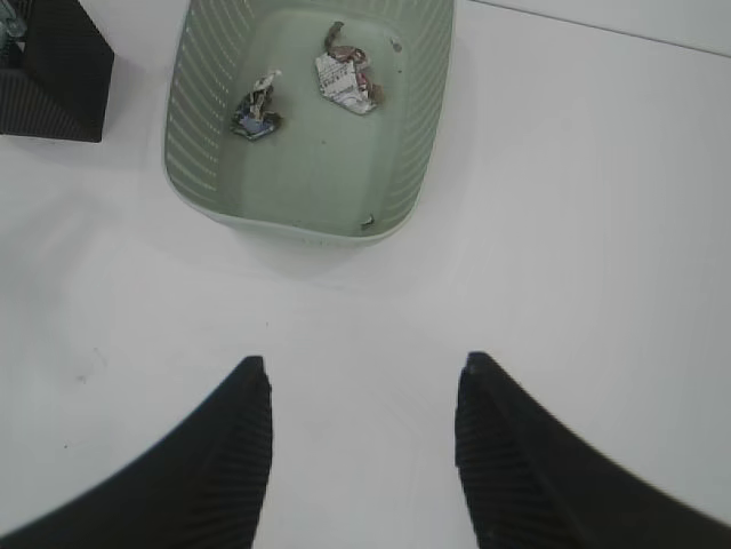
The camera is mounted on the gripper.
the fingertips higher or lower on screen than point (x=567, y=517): higher
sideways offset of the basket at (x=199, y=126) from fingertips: left 10.0 cm
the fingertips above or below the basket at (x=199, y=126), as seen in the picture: below
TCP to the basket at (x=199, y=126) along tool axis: 26.8 cm
